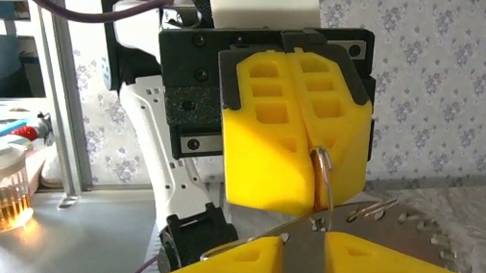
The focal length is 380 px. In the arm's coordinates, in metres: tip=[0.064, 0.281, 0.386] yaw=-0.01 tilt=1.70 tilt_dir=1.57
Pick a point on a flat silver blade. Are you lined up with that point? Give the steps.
Flat silver blade: pixel (304, 253)
Spot straight below the gripper: below the image
Offset right in the image ≈ 0.001 m
Offset up in the image ≈ 0.013 m
Image right, in the arm's axes = (cos(yaw), sin(yaw)) = (cos(-0.01), sin(-0.01)) = (1.000, -0.010)
Image up, in the arm's axes = (-sin(yaw), cos(yaw)) = (0.010, 1.000)
Move = offset right × image right + offset up × image up = 0.001 × (1.000, -0.010) + 0.013 × (0.010, 1.000) = (0.001, 0.013) m
Target = tip + move = (0.064, 0.281) + (0.001, 0.013) = (0.065, 0.294) m
Length of the move = √(0.001² + 0.013²) = 0.013 m
Lined up (within 0.02 m)? 0.013 < 0.02, so yes
